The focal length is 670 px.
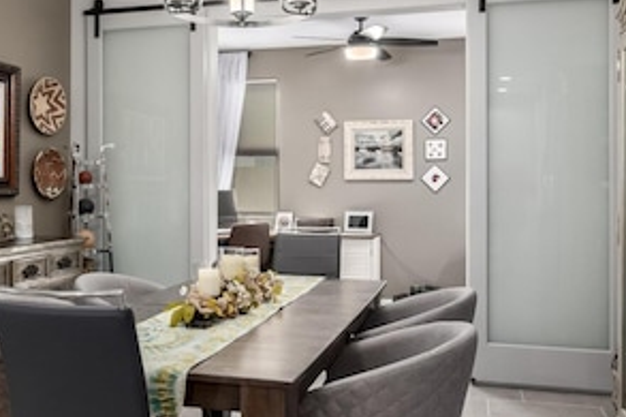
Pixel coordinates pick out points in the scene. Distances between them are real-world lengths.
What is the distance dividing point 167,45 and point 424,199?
127 inches

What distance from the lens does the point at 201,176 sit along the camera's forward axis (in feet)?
15.1

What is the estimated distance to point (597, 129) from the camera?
410 centimetres

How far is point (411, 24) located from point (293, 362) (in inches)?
196

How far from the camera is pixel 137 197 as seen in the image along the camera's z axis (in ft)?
15.6

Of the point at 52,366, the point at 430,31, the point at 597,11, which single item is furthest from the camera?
the point at 430,31

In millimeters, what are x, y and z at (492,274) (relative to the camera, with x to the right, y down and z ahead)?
(1123, 410, 4269)

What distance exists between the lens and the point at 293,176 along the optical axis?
23.3 ft

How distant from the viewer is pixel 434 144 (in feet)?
22.3

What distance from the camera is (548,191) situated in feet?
13.7

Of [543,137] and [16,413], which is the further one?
[543,137]

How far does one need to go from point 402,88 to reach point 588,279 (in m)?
3.24

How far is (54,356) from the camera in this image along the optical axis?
5.22ft

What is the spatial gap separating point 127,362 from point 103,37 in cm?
376

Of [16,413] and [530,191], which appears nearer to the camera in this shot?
[16,413]

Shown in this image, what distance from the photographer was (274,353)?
192 cm

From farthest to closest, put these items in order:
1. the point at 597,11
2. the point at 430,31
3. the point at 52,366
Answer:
the point at 430,31 → the point at 597,11 → the point at 52,366

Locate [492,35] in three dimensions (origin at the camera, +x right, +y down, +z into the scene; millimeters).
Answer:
(1124, -1095, 4206)

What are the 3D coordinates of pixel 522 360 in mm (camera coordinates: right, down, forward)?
(1296, 937, 4251)

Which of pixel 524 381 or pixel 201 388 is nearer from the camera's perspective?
pixel 201 388

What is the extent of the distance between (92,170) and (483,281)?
281 centimetres

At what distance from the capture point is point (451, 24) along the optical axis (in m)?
6.14

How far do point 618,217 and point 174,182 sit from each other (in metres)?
2.83
